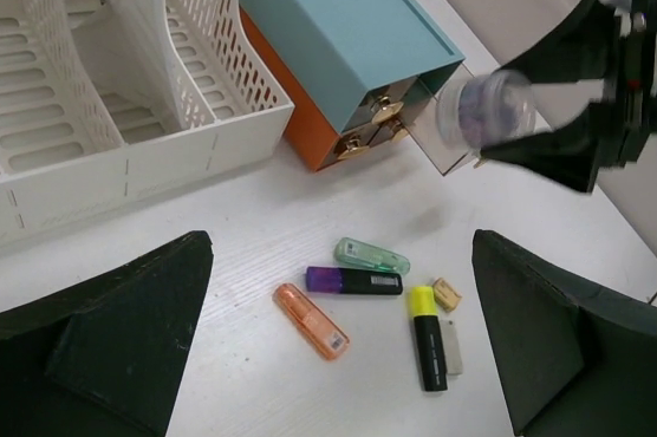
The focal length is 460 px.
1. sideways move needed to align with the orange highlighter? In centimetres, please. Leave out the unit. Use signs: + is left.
3.2
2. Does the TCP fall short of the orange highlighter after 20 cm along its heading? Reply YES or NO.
NO
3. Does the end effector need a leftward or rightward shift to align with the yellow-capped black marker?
right
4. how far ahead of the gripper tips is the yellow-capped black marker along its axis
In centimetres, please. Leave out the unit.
9.6
